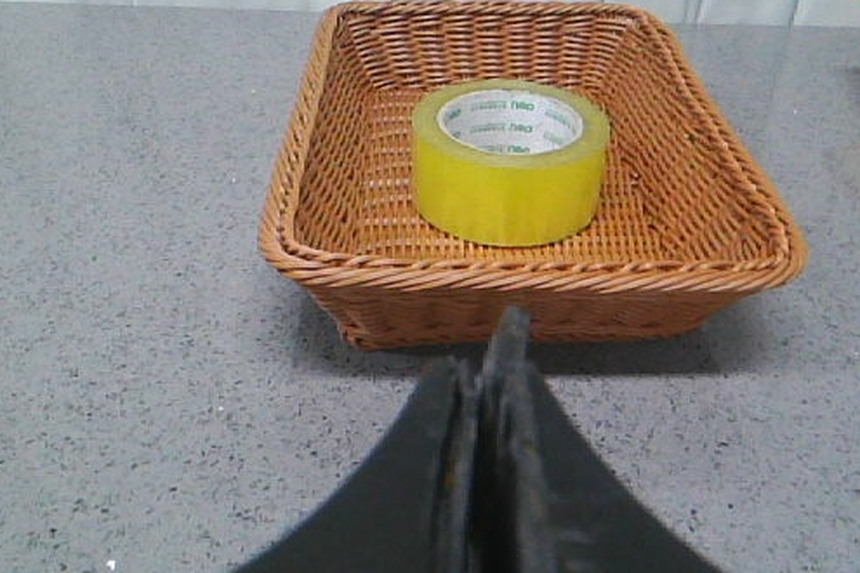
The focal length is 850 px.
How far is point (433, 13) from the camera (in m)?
0.620
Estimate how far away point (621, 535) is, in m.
0.074
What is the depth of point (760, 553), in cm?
32.2
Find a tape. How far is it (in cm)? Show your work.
Pixel: (497, 193)
Edge pixels: (414, 162), (603, 162)
Size in the image = 603 - 414 = 189 px
Real size ≈ 10.3 cm
Distance from the camera = focal length * real size / size in the image = 850 * 10.3 / 189 = 46.3 cm
